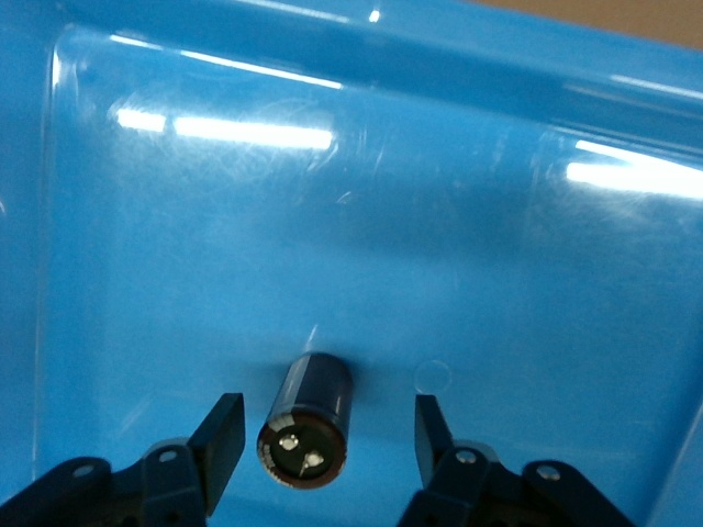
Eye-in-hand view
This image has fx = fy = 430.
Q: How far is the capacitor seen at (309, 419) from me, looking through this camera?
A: 5.5 in
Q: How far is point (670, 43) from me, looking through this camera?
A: 6.0 in
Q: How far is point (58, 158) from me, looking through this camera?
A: 6.6 in
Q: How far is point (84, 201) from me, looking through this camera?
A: 6.7 in
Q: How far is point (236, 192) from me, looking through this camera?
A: 6.6 in
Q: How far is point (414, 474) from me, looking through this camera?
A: 7.6 in
